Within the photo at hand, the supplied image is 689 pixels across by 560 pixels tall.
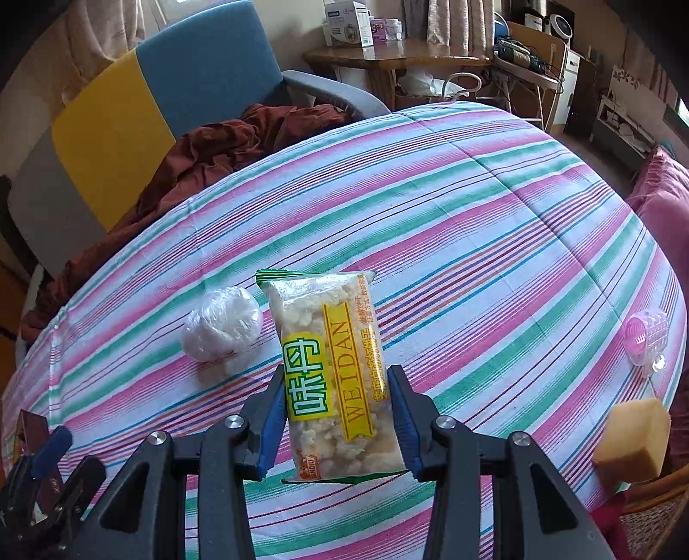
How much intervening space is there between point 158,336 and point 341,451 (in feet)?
0.690

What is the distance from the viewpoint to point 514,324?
0.165 m

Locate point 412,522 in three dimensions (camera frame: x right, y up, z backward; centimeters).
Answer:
(4.5, -13.6, -11.6)

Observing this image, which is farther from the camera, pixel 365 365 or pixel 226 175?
pixel 226 175

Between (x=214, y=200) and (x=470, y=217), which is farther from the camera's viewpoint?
(x=214, y=200)

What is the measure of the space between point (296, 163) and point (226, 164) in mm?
222

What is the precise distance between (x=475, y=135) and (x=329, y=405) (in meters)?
0.383

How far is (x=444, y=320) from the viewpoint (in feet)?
0.582

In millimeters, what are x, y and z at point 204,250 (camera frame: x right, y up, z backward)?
(-142, 54, -250)

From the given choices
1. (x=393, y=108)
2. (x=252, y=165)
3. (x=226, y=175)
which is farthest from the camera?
(x=393, y=108)

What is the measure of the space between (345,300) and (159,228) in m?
0.317

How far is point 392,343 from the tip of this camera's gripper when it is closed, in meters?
0.060

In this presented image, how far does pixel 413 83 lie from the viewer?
0.622 metres

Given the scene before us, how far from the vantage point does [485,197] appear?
227mm

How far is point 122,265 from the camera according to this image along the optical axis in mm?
272

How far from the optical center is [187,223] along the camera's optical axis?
0.277m

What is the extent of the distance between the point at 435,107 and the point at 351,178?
25.8 centimetres

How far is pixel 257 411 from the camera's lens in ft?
0.271

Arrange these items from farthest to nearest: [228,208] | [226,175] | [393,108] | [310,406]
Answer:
[393,108] → [226,175] → [228,208] → [310,406]

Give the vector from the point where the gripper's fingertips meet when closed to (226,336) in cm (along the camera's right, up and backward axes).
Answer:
(-7.8, 1.2, -4.1)

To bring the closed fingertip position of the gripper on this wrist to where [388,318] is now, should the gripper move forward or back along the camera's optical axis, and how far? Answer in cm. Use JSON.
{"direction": "forward", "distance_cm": 5.7}

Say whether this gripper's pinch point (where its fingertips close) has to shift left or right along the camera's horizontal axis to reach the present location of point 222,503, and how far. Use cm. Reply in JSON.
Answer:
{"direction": "left", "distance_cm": 2.7}

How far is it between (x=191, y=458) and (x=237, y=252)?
0.209 meters

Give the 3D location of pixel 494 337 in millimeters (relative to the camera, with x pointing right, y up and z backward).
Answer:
(110, -26, -164)

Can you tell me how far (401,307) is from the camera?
0.617 ft

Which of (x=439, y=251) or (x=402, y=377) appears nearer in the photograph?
(x=402, y=377)

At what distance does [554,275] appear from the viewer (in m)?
0.175
